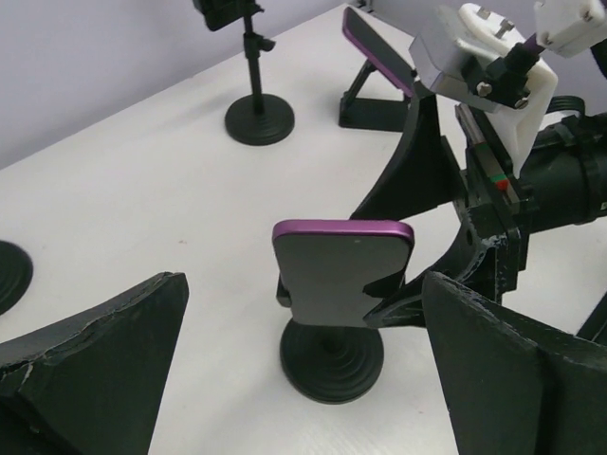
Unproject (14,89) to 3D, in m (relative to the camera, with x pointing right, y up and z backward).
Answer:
(-0.407, 0.194, -0.578)

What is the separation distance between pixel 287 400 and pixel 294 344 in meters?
0.06

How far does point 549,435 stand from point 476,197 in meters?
0.15

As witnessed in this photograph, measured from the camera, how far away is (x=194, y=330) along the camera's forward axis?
0.46m

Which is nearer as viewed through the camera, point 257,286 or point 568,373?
point 568,373

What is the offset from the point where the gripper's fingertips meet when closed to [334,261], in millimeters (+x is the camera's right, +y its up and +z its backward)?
(17, 2, -64)

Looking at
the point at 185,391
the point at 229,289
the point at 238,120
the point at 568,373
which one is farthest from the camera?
the point at 238,120

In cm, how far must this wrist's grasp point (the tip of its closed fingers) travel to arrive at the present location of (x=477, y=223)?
8.8

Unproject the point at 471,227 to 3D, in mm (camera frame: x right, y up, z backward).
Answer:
(76, 0, -186)

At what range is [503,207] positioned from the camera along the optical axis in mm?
184

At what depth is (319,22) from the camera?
2.683ft

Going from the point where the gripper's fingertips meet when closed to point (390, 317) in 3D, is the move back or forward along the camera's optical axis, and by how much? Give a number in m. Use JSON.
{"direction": "forward", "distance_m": 0.109}

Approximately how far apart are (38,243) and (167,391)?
0.885ft

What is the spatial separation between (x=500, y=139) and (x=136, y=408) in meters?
0.19

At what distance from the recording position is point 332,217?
548 mm

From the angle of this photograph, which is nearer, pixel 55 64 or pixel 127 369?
pixel 127 369

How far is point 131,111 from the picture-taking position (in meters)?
0.67

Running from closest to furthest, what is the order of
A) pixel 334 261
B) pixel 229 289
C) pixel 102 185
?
pixel 334 261 → pixel 229 289 → pixel 102 185

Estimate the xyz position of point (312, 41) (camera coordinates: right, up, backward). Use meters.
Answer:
(0.017, 0.353, -0.781)

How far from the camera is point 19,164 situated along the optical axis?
605 millimetres

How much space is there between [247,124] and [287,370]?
37.4 cm

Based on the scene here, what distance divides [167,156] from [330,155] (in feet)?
0.79

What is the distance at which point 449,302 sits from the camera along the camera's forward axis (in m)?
0.12

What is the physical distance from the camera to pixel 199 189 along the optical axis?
576mm

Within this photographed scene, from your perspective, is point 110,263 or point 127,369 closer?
point 127,369

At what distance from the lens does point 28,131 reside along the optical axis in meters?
0.62

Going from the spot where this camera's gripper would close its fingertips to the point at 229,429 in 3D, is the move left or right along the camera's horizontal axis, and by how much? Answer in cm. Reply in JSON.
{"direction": "left", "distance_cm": 7.3}
